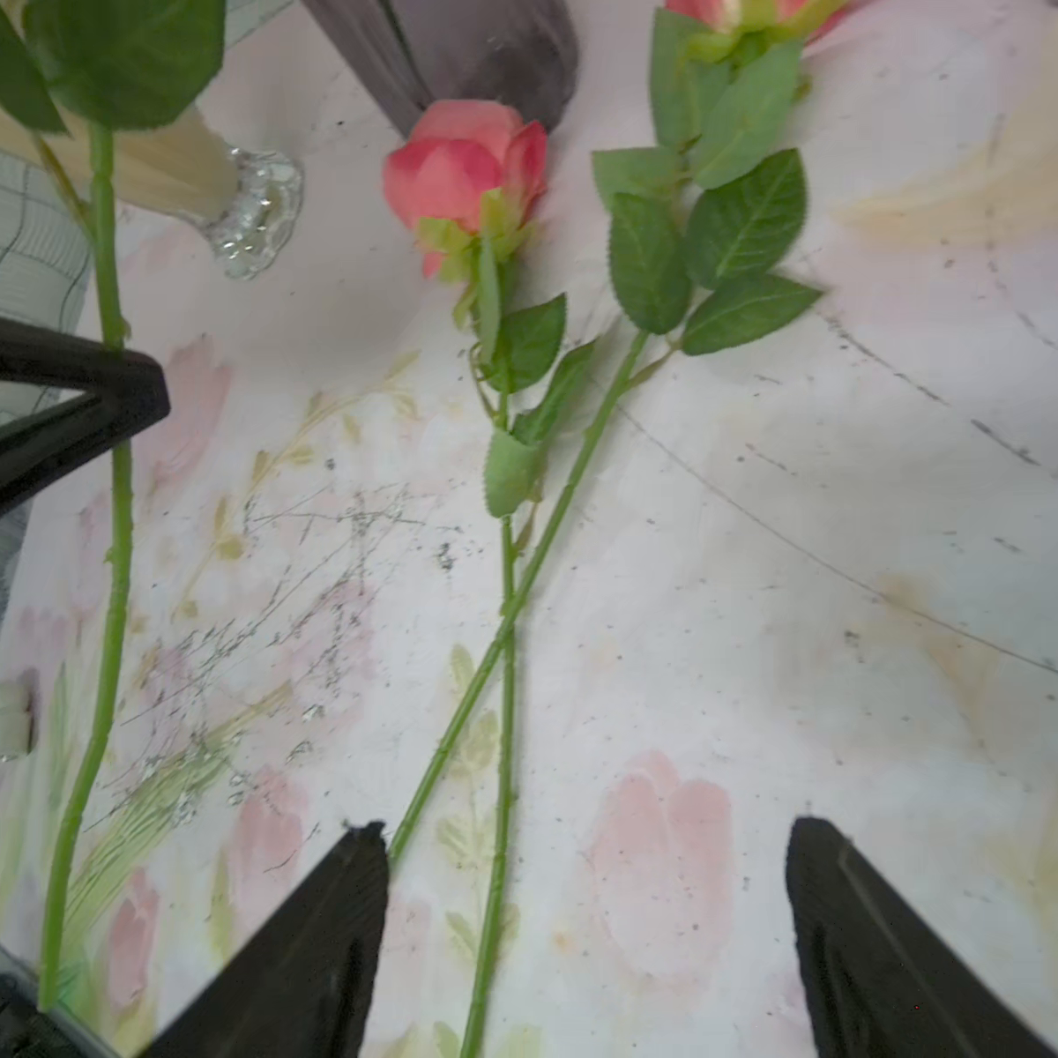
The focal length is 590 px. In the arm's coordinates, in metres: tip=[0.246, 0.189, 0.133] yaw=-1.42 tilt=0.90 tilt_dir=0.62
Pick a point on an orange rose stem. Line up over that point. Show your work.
Orange rose stem: at (622, 376)
Spot straight below the gripper: (767, 788)
Offset right in the picture ~ -0.042 m
Offset up in the picture ~ 0.146 m
Picture right, in the arm's axes = (cos(yaw), sin(yaw)) = (cos(-1.42), sin(-1.42)) = (0.150, -0.989)
Picture up, in the arm's axes = (-sin(yaw), cos(yaw)) = (0.989, 0.150)
Move = offset right * picture right + offset up * picture up = -0.042 * (0.150, -0.989) + 0.146 * (0.989, 0.150) = (0.138, 0.063) m
Target = tip + move = (0.246, 0.189) + (0.138, 0.063) = (0.384, 0.252) m
Distance to move = sqrt(0.138**2 + 0.063**2) = 0.152 m
Lined up before moving (within 0.02 m)? 0.152 >= 0.02, so no
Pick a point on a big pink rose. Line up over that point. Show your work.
Big pink rose: at (469, 152)
Spot straight below the gripper: (767, 788)
Offset right in the picture ~ -0.091 m
Offset up in the picture ~ 0.239 m
Picture right, in the arm's axes = (cos(yaw), sin(yaw)) = (cos(-1.42), sin(-1.42)) = (0.150, -0.989)
Picture up, in the arm's axes = (-sin(yaw), cos(yaw)) = (0.989, 0.150)
Move = offset right * picture right + offset up * picture up = -0.091 * (0.150, -0.989) + 0.239 * (0.989, 0.150) = (0.223, 0.126) m
Target = tip + move = (0.246, 0.189) + (0.223, 0.126) = (0.469, 0.315) m
Distance to move = sqrt(0.223**2 + 0.126**2) = 0.256 m
Lined up before moving (within 0.02 m)? 0.256 >= 0.02, so no
